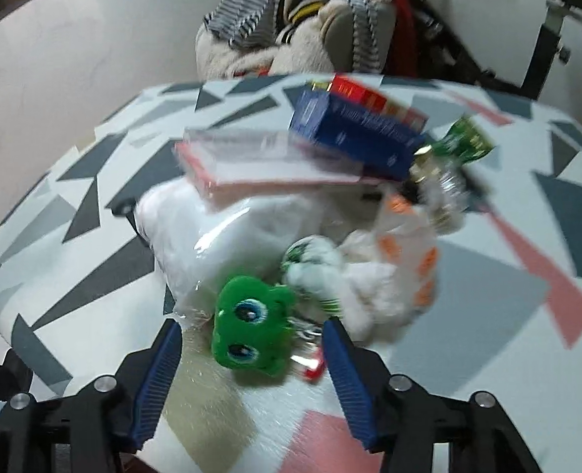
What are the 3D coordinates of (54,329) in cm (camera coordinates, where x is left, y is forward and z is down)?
(19.1, 18.6, 7.5)

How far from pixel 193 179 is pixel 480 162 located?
0.892ft

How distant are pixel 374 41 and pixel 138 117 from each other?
0.569 meters

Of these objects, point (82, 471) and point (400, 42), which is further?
point (400, 42)

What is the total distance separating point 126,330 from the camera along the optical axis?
0.597 feet

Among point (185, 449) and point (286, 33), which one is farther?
point (286, 33)

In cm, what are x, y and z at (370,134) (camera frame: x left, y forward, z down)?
(-5.6, 19.7, -6.9)

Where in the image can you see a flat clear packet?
[267,160]

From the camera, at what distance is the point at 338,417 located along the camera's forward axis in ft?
0.434

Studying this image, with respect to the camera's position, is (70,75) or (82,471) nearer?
(82,471)

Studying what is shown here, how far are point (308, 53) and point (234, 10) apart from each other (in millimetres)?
387

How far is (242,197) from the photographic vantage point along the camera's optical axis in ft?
0.522

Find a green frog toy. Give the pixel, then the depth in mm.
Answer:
[252, 329], 135 mm

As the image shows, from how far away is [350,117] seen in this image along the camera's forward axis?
19.0cm

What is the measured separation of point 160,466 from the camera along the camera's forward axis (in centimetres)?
12.2

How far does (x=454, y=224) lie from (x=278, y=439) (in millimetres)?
190

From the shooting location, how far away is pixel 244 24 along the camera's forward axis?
0.734 meters

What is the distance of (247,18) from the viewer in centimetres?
72.5

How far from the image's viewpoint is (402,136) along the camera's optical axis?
201mm
